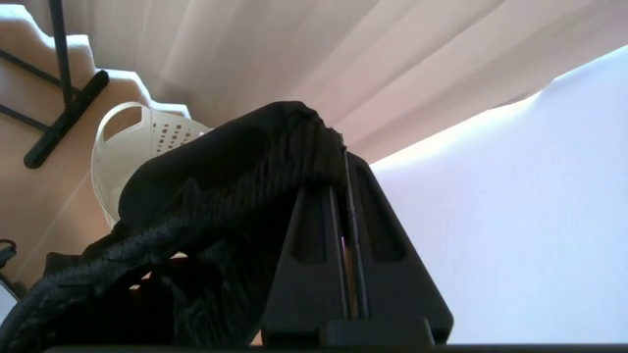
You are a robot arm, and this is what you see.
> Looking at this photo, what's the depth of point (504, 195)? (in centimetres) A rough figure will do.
68
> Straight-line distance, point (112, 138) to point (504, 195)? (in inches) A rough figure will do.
37
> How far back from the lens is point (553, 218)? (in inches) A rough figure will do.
23
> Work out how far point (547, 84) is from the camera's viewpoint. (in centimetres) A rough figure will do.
73
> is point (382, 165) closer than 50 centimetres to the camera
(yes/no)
No
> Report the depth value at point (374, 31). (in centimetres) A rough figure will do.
74
